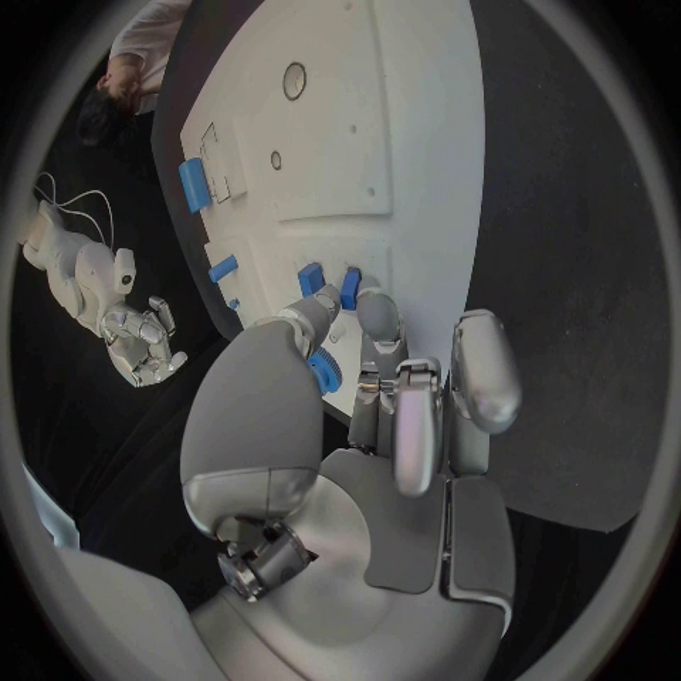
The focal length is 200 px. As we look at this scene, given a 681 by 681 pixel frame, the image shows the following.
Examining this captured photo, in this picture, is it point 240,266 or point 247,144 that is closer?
point 247,144

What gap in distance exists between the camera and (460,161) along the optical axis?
6.8 centimetres

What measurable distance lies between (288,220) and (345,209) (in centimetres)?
6.5

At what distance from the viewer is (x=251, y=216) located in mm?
176

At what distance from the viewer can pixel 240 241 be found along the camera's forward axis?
200 mm

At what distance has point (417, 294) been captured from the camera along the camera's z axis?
120 mm

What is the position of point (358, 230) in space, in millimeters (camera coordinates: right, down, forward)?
(10, -59, 121)

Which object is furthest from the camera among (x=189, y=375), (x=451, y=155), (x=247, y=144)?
(x=189, y=375)

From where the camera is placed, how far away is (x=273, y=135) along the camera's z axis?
4.28 inches

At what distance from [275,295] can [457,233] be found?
197mm

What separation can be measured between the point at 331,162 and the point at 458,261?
90 mm

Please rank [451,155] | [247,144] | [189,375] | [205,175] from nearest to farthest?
1. [451,155]
2. [247,144]
3. [205,175]
4. [189,375]

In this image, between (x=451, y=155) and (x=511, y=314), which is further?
(x=511, y=314)

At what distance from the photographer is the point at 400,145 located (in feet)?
0.260

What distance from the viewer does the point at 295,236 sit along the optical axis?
0.507 feet

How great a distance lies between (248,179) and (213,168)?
0.053 m

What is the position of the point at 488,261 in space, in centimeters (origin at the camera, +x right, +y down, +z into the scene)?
(8.5, -3.6, 8.9)

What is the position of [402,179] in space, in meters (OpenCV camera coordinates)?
(0.033, -0.071, 0.089)

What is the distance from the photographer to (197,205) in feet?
0.614

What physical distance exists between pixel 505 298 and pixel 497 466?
0.161 m

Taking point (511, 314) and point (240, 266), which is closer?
point (511, 314)

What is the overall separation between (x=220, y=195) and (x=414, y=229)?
0.637 ft

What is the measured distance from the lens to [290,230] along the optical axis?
6.17 inches
